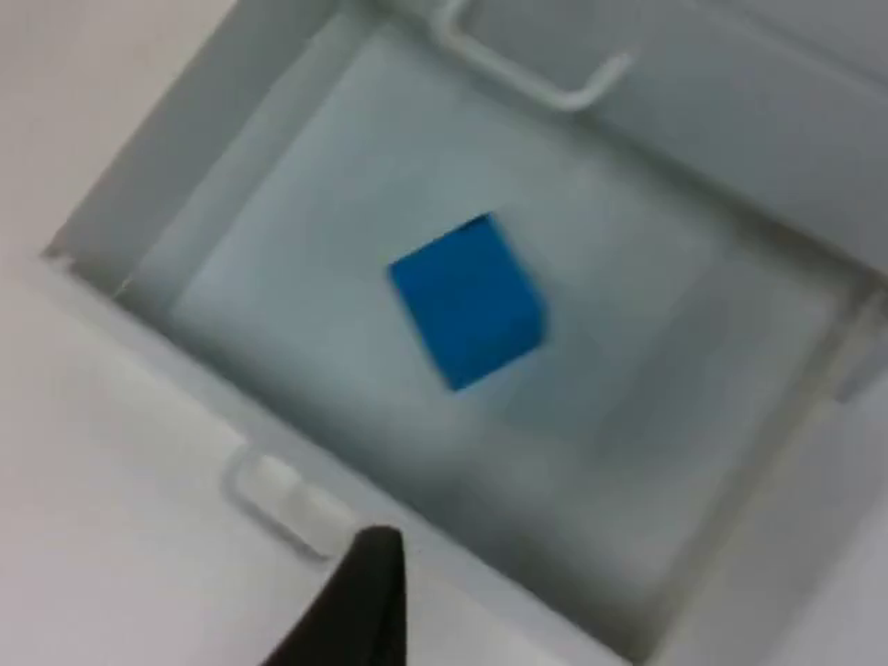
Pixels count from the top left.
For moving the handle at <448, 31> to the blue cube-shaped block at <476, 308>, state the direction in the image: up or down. down
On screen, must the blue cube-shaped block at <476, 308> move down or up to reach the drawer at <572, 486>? down
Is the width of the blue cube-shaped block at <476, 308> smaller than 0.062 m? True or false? true
